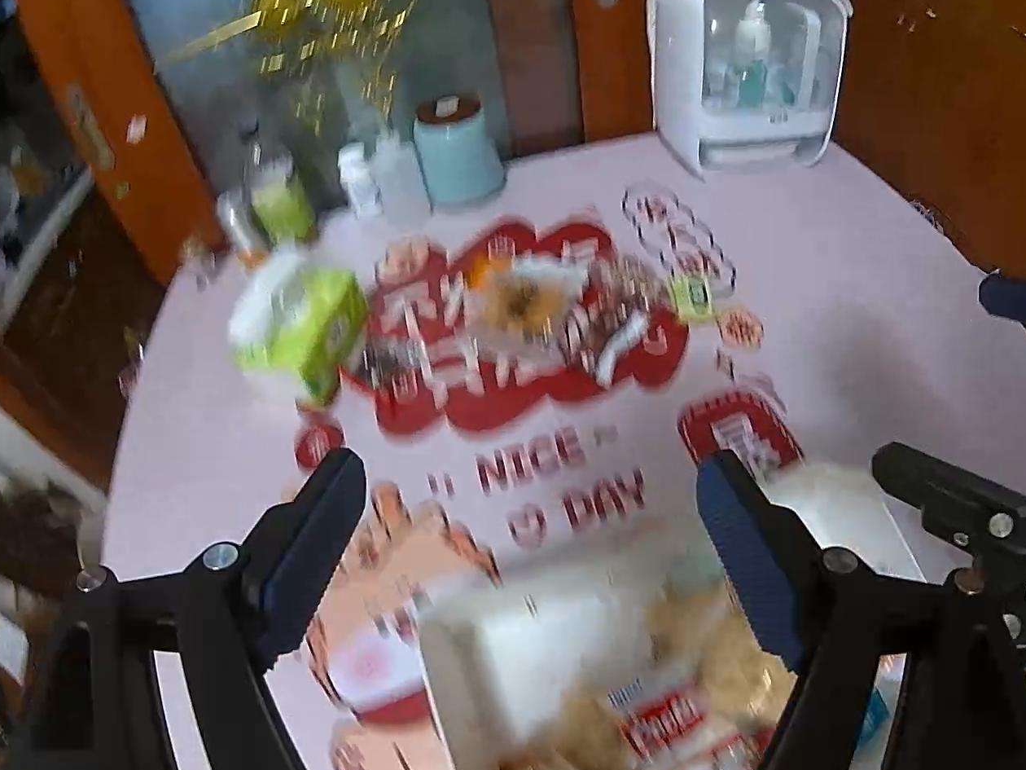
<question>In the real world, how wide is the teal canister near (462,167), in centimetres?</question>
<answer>Around 9.8 cm across.</answer>
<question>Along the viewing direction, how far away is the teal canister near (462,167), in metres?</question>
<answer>0.633 m, roughly.</answer>
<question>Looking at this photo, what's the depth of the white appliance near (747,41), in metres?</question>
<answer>Roughly 0.536 m from the viewpoint.</answer>
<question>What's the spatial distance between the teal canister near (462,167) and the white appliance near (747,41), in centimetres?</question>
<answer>Estimated: 42.1 cm.</answer>
